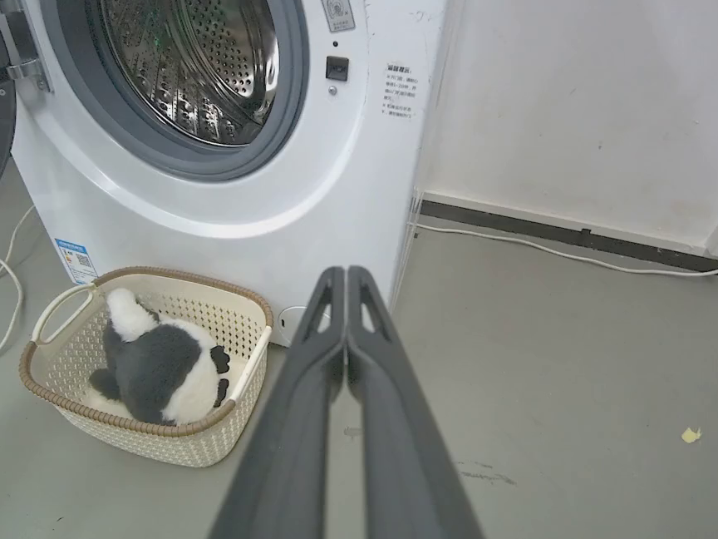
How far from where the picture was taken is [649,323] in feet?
2.781

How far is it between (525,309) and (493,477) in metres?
0.368

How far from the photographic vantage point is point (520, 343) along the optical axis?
787 millimetres

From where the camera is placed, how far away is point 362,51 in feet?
1.256

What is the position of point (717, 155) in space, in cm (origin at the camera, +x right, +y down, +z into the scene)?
(71.9, -22.9, 82.2)

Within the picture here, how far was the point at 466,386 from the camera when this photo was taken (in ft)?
2.320

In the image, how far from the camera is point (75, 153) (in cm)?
55.3

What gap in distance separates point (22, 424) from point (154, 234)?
34.7 centimetres

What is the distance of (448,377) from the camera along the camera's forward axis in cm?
72.0

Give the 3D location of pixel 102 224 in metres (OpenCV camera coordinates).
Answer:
(-0.407, -0.070, 0.617)

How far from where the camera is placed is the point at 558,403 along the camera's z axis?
69.4cm

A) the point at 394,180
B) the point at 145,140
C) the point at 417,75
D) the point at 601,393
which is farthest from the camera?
the point at 601,393

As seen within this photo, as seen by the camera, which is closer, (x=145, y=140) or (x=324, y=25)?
(x=324, y=25)

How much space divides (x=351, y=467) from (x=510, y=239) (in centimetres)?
68.5

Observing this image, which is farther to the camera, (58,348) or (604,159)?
(604,159)

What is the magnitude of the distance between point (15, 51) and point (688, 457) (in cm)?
110.0

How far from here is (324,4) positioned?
366mm

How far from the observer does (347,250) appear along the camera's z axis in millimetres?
517

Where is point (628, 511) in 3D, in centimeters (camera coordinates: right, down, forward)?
(37.0, 33.2, 57.5)

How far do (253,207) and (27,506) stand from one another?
0.488m

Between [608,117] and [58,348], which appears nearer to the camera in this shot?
[58,348]

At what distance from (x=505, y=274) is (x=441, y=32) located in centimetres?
67.9

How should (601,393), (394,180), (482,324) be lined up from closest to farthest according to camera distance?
(394,180)
(601,393)
(482,324)
